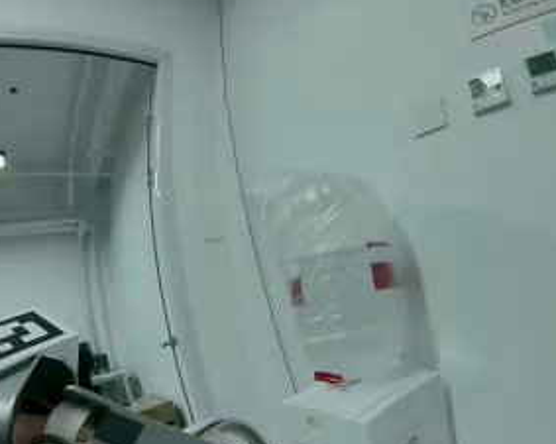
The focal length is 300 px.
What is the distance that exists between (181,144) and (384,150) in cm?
99.6

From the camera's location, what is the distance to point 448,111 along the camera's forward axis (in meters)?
0.654

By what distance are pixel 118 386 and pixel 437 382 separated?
12.413 ft

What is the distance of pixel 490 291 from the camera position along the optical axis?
1.690ft

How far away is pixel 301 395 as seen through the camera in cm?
60.9

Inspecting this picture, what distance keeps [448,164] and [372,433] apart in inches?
24.15

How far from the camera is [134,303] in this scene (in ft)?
8.590

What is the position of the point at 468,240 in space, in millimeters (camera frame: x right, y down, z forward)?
(410, 19, 575)

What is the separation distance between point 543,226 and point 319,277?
475mm

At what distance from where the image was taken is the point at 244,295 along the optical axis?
1.338m

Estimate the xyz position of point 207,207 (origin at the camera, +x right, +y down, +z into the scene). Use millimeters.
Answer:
(-316, -70, 1452)

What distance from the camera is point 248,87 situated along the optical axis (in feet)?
4.701

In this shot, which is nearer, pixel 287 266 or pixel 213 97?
pixel 287 266

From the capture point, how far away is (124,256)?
107.88 inches

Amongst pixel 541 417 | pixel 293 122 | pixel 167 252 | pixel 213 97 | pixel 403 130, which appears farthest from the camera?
pixel 213 97

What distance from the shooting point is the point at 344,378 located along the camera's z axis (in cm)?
55.8

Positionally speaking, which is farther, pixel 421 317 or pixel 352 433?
pixel 421 317

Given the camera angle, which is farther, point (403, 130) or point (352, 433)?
point (403, 130)

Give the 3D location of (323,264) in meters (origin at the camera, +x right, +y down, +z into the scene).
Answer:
(0.088, 0.082, 0.601)

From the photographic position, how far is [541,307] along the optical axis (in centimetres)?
41.8

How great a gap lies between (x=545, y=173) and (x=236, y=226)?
3.863 ft

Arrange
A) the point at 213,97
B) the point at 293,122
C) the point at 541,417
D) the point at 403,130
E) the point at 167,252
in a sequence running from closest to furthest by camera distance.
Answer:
the point at 541,417, the point at 403,130, the point at 293,122, the point at 167,252, the point at 213,97

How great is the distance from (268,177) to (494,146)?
50.1 centimetres
